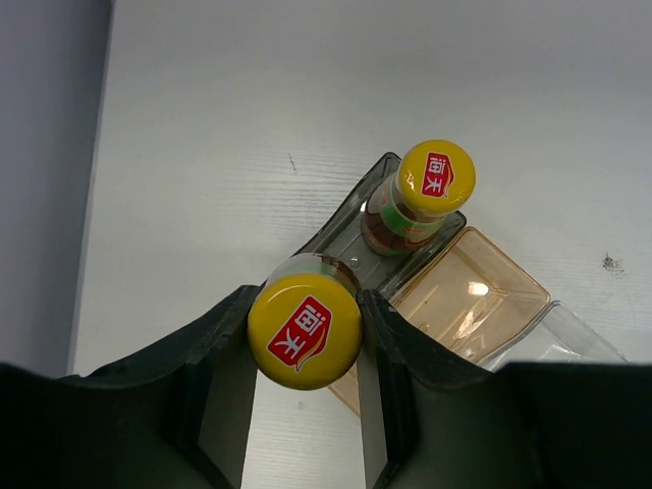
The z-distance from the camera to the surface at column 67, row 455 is 0.04 m.
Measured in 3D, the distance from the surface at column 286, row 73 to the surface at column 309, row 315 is 0.32 m.
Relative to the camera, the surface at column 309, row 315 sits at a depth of 0.11 m.
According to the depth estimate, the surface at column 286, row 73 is 0.37 m from the camera.
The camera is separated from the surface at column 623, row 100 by 0.35 m.
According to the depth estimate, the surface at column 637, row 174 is 0.34 m from the camera.
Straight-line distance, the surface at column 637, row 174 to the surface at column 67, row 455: 0.44 m.
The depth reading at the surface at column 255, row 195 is 0.37 m.
